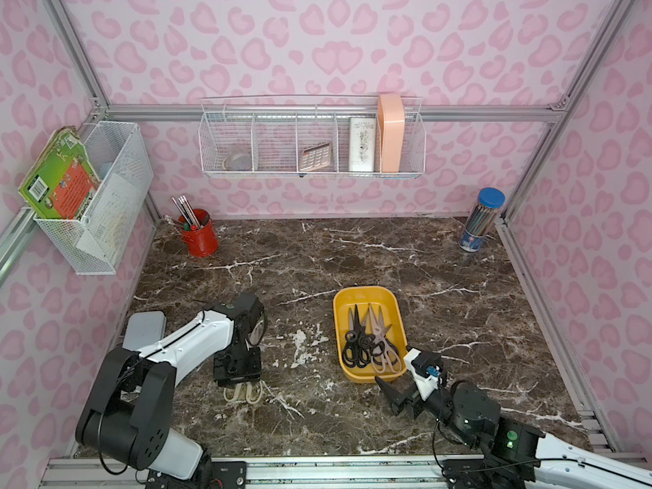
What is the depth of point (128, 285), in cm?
112.2
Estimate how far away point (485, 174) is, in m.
1.150
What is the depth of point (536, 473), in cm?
57.7
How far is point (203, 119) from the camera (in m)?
0.933
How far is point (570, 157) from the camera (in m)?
0.982
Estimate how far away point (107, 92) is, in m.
0.939
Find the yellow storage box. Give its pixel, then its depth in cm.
(371, 335), 93.6 cm
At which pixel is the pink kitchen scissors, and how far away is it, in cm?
(384, 350), 90.7 cm
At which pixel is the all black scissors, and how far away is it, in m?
(359, 342), 0.916 m
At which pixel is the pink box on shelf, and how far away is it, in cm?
(392, 120), 83.0 cm
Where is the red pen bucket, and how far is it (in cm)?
(202, 242), 115.2 cm
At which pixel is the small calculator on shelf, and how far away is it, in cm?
(315, 157), 96.2 cm
